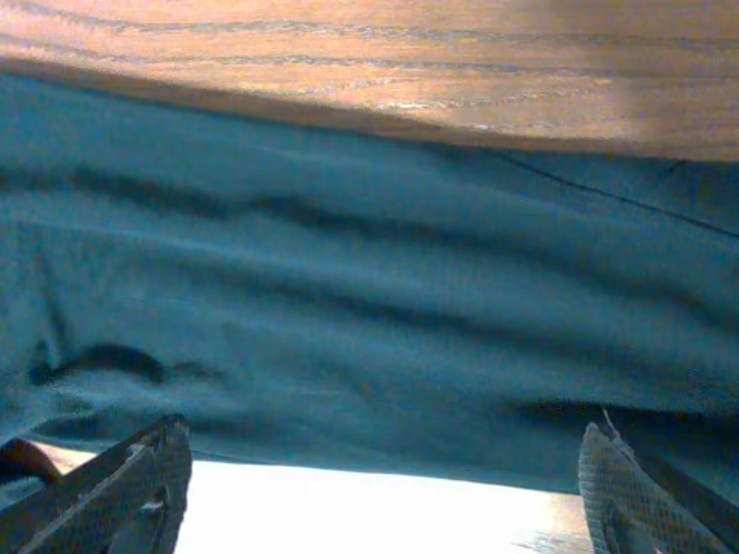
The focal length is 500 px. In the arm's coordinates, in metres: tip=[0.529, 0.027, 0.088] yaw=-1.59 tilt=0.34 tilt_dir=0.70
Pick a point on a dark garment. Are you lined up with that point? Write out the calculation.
Dark garment: pixel (388, 302)
Going straight down, the gripper lands at: (445, 324)
Gap right in the image ≈ -0.021 m
Gap up in the image ≈ 0.007 m
Image right, in the arm's axes = (cos(yaw), sin(yaw)) = (cos(-1.59), sin(-1.59)) = (-0.019, -1.000)
Image up, in the arm's axes = (-sin(yaw), cos(yaw)) = (1.000, -0.019)
Move = gap right × image right + gap up × image up = -0.021 × (-0.019, -1.000) + 0.007 × (1.000, -0.019) = (0.007, 0.021) m
New position = tip + move = (0.529, 0.027) + (0.007, 0.021) = (0.536, 0.048) m
Length of the move = √(0.007² + 0.021²) = 0.022 m
Lined up (within 0.02 m)? 0.022 ≥ 0.02, so no
